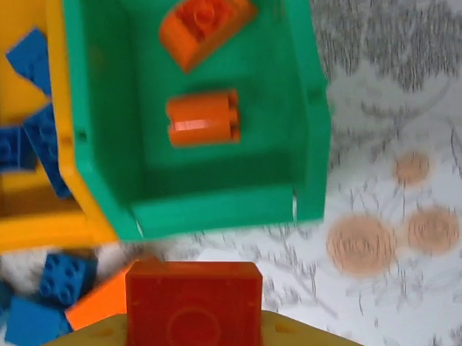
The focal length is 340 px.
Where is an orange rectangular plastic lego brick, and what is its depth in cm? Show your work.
Pixel: (193, 343)
Edges: (128, 335), (260, 335)
Apparent size = 260 - 128 = 132 px
Physical size: about 2.9 cm
Distance from the camera = focal length * physical size / apparent size = 340 * 2.9 / 132 = 7.5 cm
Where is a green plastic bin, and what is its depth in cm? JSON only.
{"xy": [156, 190], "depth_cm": 23.8}
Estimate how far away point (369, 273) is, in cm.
20.8
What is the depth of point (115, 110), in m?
0.20
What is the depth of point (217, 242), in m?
0.23
